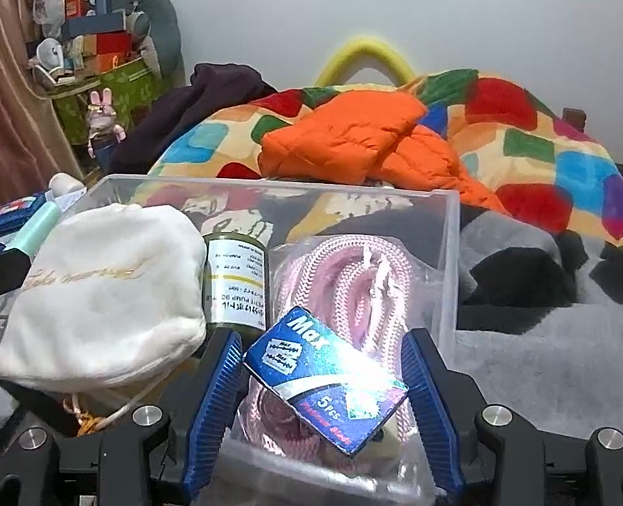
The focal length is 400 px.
[request] How far is the surface at column 63, row 280 away from the surface at column 552, row 158?
[reply] 0.70m.
[request] What's the distance to the surface at column 63, row 280 from the camera position?
[reply] 0.14m.
[request] Using depth, how far is the surface at column 44, row 56 from the surface at column 621, row 30?
[reply] 2.64m.
[request] depth check: the surface at column 552, row 158 vs the surface at column 44, row 56, which is farther
[reply] The surface at column 44, row 56.
[request] Checking: how far is the surface at column 621, row 30 from my camera right now?
[reply] 1.09m.
[request] I'd like the distance from the camera to the surface at column 22, row 324.
[reply] 0.14m.
[request] What distance is the surface at column 417, row 145 from the camera at?
[reply] 0.46m.
